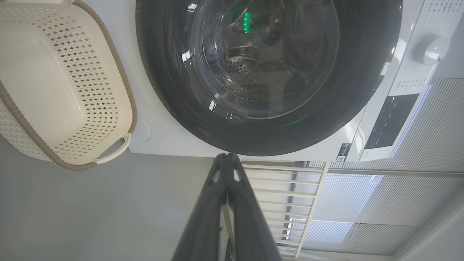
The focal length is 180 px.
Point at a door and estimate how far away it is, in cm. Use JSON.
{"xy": [174, 91], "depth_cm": 39.2}
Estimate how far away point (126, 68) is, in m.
0.419
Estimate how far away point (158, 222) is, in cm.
78.2
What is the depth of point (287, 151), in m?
0.425
